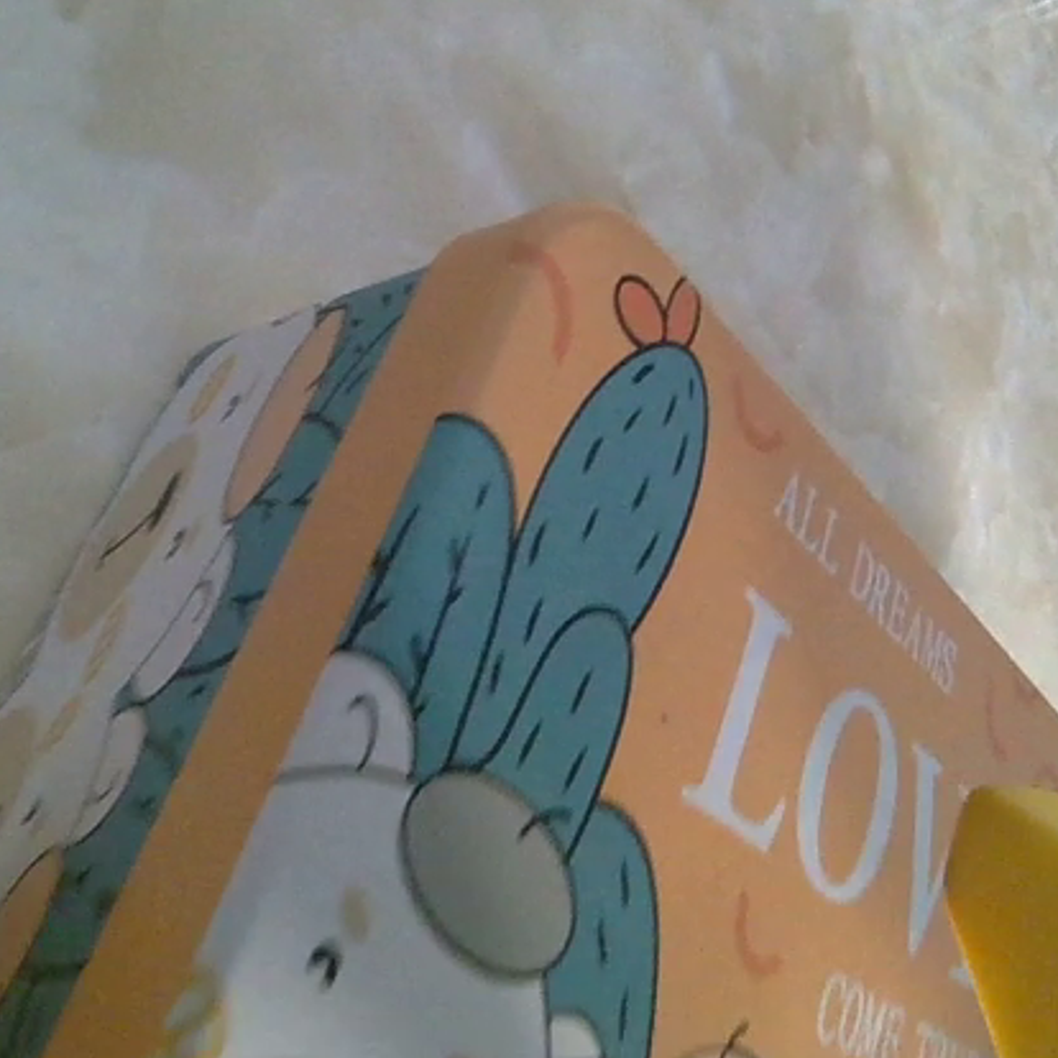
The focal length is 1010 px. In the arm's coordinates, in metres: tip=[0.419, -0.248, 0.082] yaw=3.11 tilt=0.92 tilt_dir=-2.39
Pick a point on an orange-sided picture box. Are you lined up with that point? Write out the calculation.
Orange-sided picture box: at (494, 701)
Spot straight below the gripper: (449, 832)
Error right in the picture ≈ -0.004 m
Error up in the picture ≈ 0.013 m
Picture right, in the arm's axes = (cos(yaw), sin(yaw)) = (cos(3.11), sin(3.11)) = (-1.000, 0.032)
Picture up, in the arm's axes = (-sin(yaw), cos(yaw)) = (-0.032, -1.000)
Move = error right * picture right + error up * picture up = -0.004 * (-1.000, 0.032) + 0.013 * (-0.032, -1.000) = (0.004, -0.013) m
Target = tip + move = (0.419, -0.248) + (0.004, -0.013) = (0.423, -0.261) m
Distance to move = sqrt(0.004^2 + (-0.013)^2) = 0.014 m
Lined up (within 0.02 m)? 0.014 < 0.02, so yes
